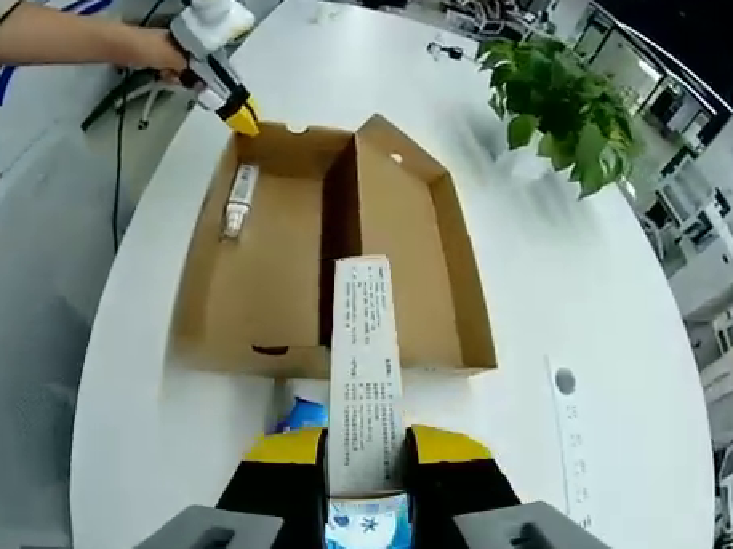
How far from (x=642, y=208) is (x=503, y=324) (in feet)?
11.466

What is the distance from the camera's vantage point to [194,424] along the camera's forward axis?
26.6 cm

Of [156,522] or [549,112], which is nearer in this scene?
[156,522]

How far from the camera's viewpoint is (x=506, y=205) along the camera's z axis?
1.876 feet

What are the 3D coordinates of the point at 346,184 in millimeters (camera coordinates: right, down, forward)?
(-24, -109, 401)

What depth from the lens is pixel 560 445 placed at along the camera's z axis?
0.344m

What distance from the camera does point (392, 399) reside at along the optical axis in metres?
0.116

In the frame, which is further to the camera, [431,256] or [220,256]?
[431,256]

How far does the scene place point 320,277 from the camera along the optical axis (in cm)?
38.7

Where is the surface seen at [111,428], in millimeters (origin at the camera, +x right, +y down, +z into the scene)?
(-251, 149, 235)

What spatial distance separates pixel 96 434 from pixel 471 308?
436 mm

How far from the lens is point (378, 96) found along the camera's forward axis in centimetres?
67.7

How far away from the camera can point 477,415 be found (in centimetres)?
34.5

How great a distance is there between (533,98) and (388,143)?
11.43 inches

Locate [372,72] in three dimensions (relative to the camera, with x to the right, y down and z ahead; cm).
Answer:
(1.4, -51.3, 75.0)

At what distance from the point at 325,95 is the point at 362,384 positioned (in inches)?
25.94

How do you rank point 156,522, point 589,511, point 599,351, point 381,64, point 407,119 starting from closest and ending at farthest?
point 156,522 < point 589,511 < point 599,351 < point 407,119 < point 381,64

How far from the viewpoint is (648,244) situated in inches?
28.44

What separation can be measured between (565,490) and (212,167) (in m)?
0.661

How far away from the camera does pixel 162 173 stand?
412 mm

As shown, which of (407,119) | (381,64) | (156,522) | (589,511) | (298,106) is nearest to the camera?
(156,522)

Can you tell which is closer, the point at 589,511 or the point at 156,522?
the point at 156,522

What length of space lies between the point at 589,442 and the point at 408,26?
155.3cm
